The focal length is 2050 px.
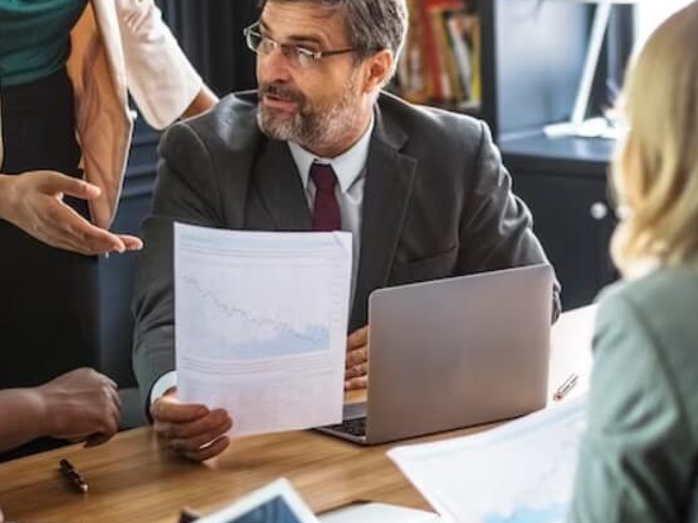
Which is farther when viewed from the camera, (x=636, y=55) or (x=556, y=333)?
(x=556, y=333)

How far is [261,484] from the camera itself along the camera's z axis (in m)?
2.32

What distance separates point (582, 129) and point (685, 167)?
333 centimetres

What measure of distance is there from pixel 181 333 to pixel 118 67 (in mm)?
1194

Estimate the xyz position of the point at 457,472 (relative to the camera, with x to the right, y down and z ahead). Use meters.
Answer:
(0.11, 0.21, 2.03)

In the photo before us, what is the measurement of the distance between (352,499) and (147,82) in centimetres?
154

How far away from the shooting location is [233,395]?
7.80ft

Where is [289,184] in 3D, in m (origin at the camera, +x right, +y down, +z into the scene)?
(-0.08, -0.11, 2.89)

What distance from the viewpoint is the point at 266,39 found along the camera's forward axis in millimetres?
2902

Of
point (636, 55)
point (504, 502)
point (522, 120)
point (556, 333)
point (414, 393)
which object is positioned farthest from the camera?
point (522, 120)

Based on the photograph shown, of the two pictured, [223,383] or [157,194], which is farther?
[157,194]

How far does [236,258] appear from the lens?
7.53 feet

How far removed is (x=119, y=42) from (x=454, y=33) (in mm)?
1621

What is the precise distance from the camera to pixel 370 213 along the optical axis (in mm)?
2894

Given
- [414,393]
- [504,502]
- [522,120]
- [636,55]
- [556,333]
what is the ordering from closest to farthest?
[636,55]
[504,502]
[414,393]
[556,333]
[522,120]

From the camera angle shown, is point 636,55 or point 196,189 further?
point 196,189

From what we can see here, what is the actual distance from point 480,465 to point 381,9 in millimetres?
1054

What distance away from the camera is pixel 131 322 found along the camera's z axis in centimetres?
498

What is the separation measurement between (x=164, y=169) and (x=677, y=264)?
4.57 feet

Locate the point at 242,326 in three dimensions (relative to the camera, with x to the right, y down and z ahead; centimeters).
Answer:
(-12, 7, 234)

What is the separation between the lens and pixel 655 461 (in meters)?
1.58

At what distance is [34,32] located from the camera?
340 cm

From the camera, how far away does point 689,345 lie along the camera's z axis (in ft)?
5.13
